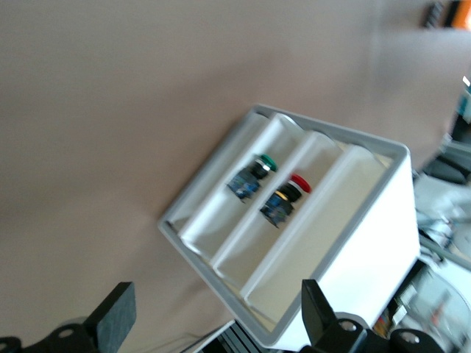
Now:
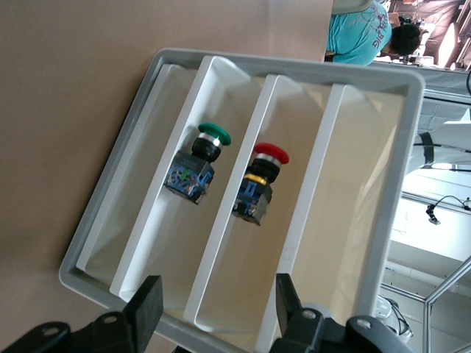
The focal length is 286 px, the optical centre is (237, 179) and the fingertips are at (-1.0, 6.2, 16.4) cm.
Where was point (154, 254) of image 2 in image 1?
[212, 227]
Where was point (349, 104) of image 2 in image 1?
[359, 159]
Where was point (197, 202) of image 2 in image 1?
[244, 202]
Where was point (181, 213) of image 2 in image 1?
[234, 207]
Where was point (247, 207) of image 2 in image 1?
[269, 211]
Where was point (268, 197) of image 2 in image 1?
[287, 210]
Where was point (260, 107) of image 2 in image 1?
[298, 151]
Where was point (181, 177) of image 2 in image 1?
[237, 182]
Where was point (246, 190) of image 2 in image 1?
[272, 200]
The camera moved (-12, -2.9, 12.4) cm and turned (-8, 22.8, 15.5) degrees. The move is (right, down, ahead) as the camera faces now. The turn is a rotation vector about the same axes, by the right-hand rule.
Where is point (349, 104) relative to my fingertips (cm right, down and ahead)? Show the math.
Match in image 1: (359, 159)
Lens distortion: small
Without the rotation = (359, 159) rotated by (8, -22.8, -15.5) degrees = (227, 106)
Disparity in x = 227 - 349 = -122 px
Pixels from centre = 227 - 237 = -10 px
Depth = (focal length * move right - pixels from centre * move ahead) / disparity = (286 * (-12) - (-10) * 12.4) / (-122) = (-3432 - (-124)) / (-122) = -3308 / (-122) = 27.1 cm
Right of the camera = (x - centre x) * depth / focal length = (349 - 237) * 27.1 / 286 = 10.6 cm
Down from the camera = (y - centre y) * depth / focal length = (104 - 179) * 27.1 / 286 = -7.1 cm
From the fingertips = (right, down, depth) - fingertips = (10.6, -7.1, 27.1) - (-1.0, 6.2, 16.4) = (11.6, -13.3, 10.7) cm
Is that point where the fingertips would close? no
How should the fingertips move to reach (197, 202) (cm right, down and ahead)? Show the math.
Match in image 1: (244, 202)
Lens distortion: small
Without the rotation = (244, 202) rotated by (8, -22.8, -15.5) degrees = (127, 176)
Disparity in x = 127 - 197 = -70 px
Pixels from centre = 127 - 237 = -110 px
Depth = (focal length * move right - pixels from centre * move ahead) / disparity = (286 * (-12) - (-110) * 12.4) / (-70) = (-3432 - (-1364)) / (-70) = -2068 / (-70) = 29.5 cm
Right of the camera = (x - centre x) * depth / focal length = (197 - 237) * 29.5 / 286 = -4.1 cm
Down from the camera = (y - centre y) * depth / focal length = (202 - 179) * 29.5 / 286 = 2.4 cm
From the fingertips = (right, down, depth) - fingertips = (-4.1, 2.4, 29.5) - (-1.0, 6.2, 16.4) = (-3.1, -3.8, 13.1) cm
Is that point where the fingertips would close? no
